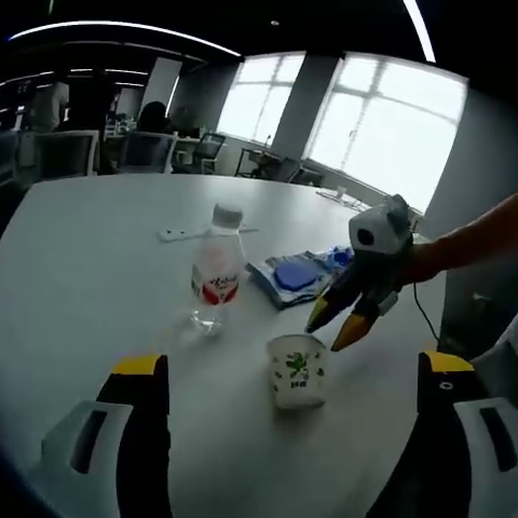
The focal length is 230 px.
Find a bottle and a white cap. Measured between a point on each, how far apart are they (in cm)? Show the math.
Bottle: pixel (218, 267), depth ≈ 23.7 cm
White cap: pixel (228, 216), depth ≈ 22.4 cm
Gap in the image plane ≈ 5.4 cm
Depth gap = 23.7 − 22.4 = 1.3 cm
Distance = √(gap in the image plane² + depth gap²) = √(5.4² + 1.3²) = 5.6 cm
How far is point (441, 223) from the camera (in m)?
1.987
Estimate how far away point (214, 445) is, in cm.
15.8
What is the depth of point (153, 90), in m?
3.549
